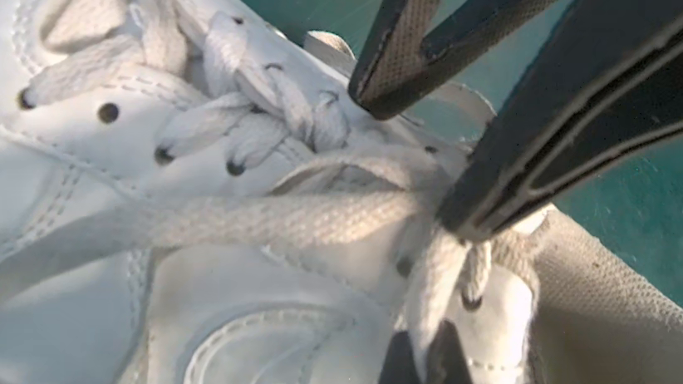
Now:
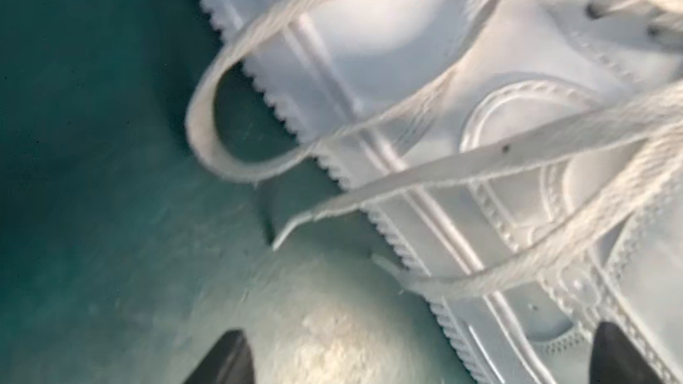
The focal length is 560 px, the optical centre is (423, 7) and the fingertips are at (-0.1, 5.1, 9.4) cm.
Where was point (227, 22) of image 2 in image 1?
out of view
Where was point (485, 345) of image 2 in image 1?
out of view
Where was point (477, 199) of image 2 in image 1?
out of view
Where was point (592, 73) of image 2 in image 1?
[300, 283]
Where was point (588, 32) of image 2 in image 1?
[277, 246]
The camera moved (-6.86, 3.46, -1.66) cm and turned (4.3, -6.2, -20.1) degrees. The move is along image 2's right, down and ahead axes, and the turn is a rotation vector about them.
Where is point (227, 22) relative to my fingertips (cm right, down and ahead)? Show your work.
Same point in image 1: out of view, so can't triangulate
Depth by eye ≈ 14.1 cm
Right of the camera = (x - centre x) · depth / focal length = (227 - 423) · 14.1 / 560 = -4.9 cm
Down from the camera = (y - centre y) · depth / focal length = (22 - 7) · 14.1 / 560 = 0.4 cm
From the fingertips = (right, down, depth) - fingertips = (-4.9, 0.4, 14.1) - (-0.1, 5.1, 9.4) = (-4.8, -4.7, 4.7) cm
If I closed now, would that point be between the fingertips? no
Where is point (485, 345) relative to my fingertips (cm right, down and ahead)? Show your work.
Same point in image 1: out of view, so can't triangulate
Depth by eye ≈ 16.7 cm
Right of the camera ≈ 1.9 cm
Down from the camera ≈ 9.4 cm
From the fingertips = (right, down, depth) - fingertips = (1.9, 9.4, 16.7) - (-0.1, 5.1, 9.4) = (2.0, 4.3, 7.3) cm
If I closed now, would that point be between the fingertips? no
